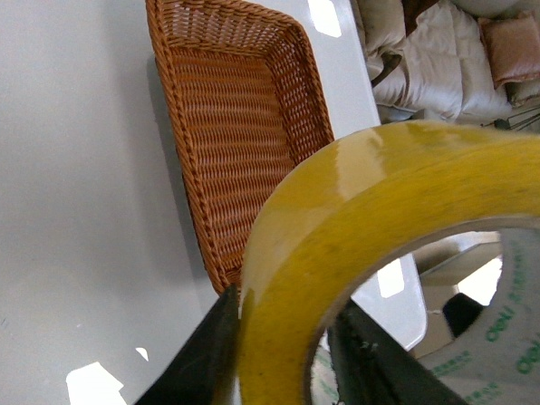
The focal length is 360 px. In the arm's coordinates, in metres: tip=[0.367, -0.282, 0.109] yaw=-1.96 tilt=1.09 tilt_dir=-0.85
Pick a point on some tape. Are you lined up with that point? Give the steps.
Tape: at (342, 271)
Spot straight below the gripper: (34, 342)
Offset right in the picture ≈ -0.014 m (measured parallel to the ground, though from here the point appears right of the landing spot)
Offset up in the picture ≈ 0.000 m
Picture right, in the arm's axes = (cos(yaw), sin(yaw)) = (cos(-1.96), sin(-1.96)) = (-0.379, -0.925)
Picture up, in the arm's axes = (-sin(yaw), cos(yaw)) = (0.925, -0.379)
Move = offset right · picture right + offset up · picture up = -0.014 · (-0.379, -0.925) + 0.000 · (0.925, -0.379) = (0.005, 0.013) m
New position = tip + move = (0.367, -0.282) + (0.005, 0.013) = (0.372, -0.269) m
Distance to move = √(0.005² + 0.013²) = 0.014 m
Lined up (within 0.02 m)? 0.014 < 0.02, so yes
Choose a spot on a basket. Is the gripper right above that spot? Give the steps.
Basket: at (243, 126)
Spot straight below the gripper: (34, 342)
Offset right in the picture ≈ 0.172 m
Offset up in the picture ≈ 0.275 m
Picture right, in the arm's axes = (cos(yaw), sin(yaw)) = (cos(-1.96), sin(-1.96)) = (-0.379, -0.925)
Picture up, in the arm's axes = (-sin(yaw), cos(yaw)) = (0.925, -0.379)
Move = offset right · picture right + offset up · picture up = 0.172 · (-0.379, -0.925) + 0.275 · (0.925, -0.379) = (0.189, -0.263) m
New position = tip + move = (0.367, -0.282) + (0.189, -0.263) = (0.556, -0.545) m
Distance to move = √(0.189² + (-0.263)²) = 0.324 m
Lined up (within 0.02 m)? 0.324 ≥ 0.02, so no
